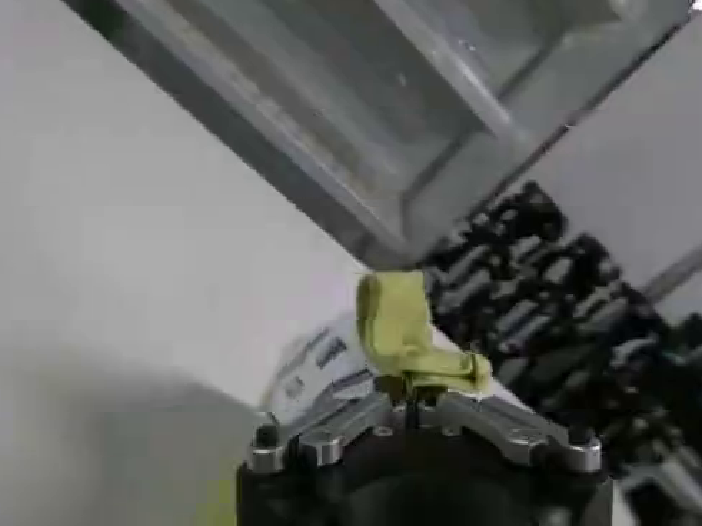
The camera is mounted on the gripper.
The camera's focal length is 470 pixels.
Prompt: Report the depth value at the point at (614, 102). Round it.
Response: 152 cm

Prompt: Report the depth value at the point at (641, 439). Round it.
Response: 145 cm

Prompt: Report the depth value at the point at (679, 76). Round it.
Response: 148 cm

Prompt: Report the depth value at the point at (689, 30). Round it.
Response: 141 cm

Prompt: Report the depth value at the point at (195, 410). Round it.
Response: 30 cm

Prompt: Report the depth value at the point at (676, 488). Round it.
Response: 147 cm

